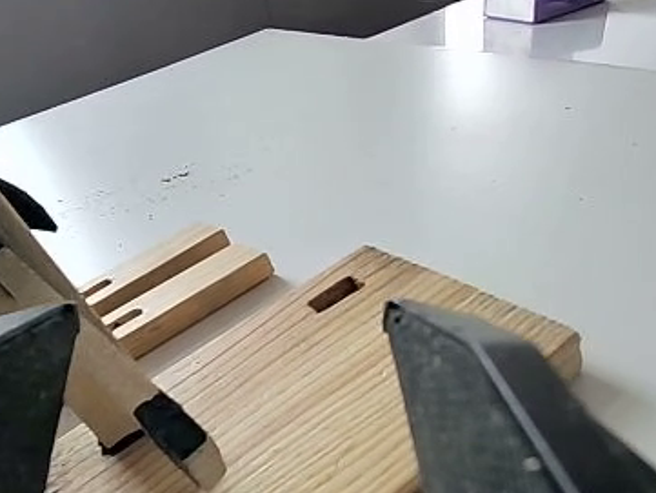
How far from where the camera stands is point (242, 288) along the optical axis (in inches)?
13.67

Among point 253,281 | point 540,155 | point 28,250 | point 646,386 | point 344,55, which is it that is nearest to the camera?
point 28,250

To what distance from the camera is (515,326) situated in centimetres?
26.1

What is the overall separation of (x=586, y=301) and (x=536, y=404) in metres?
0.271

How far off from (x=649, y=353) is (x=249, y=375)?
0.186 m

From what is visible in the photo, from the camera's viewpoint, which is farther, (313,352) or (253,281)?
(253,281)

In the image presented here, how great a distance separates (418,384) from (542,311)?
242 millimetres

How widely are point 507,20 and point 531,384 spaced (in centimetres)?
79.8

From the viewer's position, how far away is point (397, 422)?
0.227 metres

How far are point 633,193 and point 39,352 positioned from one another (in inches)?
15.51

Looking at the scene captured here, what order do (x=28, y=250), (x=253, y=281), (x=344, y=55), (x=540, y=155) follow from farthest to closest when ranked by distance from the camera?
(x=344, y=55), (x=540, y=155), (x=253, y=281), (x=28, y=250)

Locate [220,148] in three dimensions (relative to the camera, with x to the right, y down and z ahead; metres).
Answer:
(-0.115, -0.105, 0.585)

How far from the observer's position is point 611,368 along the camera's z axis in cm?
27.3

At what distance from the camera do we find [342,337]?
0.275 m

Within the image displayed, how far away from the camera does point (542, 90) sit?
0.555m

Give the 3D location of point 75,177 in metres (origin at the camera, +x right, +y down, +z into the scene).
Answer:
(-0.282, -0.078, 0.590)

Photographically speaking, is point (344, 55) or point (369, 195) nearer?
point (369, 195)

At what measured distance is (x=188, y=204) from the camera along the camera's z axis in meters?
0.489

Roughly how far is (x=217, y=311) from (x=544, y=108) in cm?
35.1

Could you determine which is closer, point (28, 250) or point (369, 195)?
point (28, 250)

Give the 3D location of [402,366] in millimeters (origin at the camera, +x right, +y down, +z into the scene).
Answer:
(13, 21, 96)

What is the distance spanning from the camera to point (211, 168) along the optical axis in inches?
21.46

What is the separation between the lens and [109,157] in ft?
2.035
